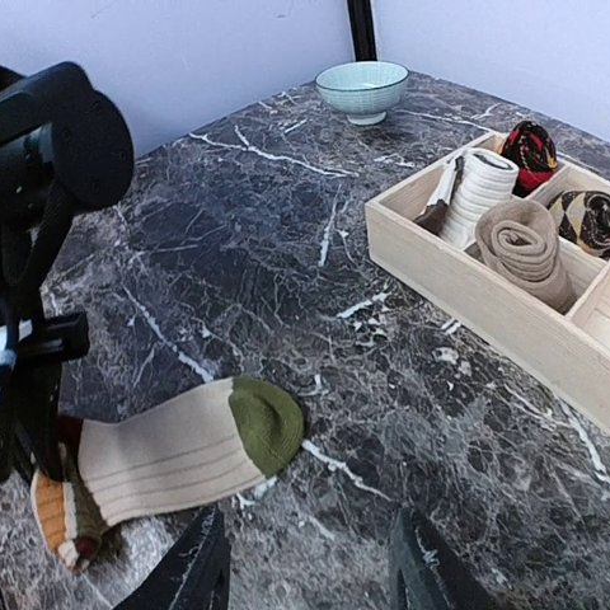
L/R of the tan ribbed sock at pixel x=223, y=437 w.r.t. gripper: left
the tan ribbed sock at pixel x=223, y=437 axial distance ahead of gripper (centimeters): 12
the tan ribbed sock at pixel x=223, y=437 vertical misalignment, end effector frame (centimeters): down: 8
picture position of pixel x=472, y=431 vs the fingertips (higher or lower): higher
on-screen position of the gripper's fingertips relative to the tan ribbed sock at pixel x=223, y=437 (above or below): below
